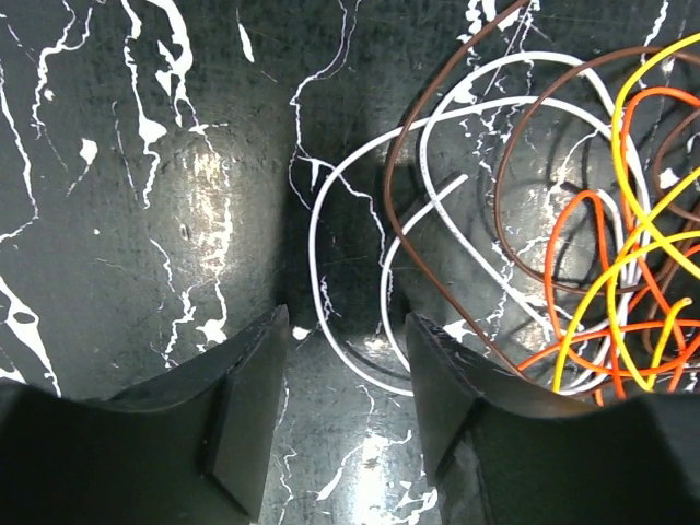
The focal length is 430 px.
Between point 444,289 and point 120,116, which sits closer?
point 120,116

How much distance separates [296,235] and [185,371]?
0.066 m

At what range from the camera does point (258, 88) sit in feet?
0.421

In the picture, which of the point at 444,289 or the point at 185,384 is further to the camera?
the point at 444,289

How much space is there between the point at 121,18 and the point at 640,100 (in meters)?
0.159

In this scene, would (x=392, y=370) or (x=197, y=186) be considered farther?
(x=392, y=370)

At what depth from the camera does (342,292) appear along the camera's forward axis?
0.150 metres

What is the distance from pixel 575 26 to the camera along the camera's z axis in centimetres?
12.6

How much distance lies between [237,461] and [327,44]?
114mm

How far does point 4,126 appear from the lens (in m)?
0.129

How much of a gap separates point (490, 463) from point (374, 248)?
89 mm

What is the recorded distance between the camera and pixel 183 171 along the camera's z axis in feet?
0.443

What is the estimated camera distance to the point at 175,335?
153 mm

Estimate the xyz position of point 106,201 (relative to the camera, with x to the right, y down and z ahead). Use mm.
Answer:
(-79, -21, 137)

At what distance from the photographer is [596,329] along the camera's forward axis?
157 mm

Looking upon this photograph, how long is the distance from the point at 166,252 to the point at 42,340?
0.059 metres

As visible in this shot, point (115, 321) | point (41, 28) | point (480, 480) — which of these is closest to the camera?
point (480, 480)

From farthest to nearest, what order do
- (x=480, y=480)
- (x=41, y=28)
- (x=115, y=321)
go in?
1. (x=115, y=321)
2. (x=41, y=28)
3. (x=480, y=480)

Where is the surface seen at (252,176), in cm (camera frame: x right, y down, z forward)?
(-3.2, -2.9, 13.7)

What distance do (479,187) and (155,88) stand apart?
106 millimetres

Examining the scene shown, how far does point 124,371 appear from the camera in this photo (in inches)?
6.18

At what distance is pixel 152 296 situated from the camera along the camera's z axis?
0.148 metres

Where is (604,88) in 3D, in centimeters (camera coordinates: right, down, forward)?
(7.8, -5.5, 13.0)
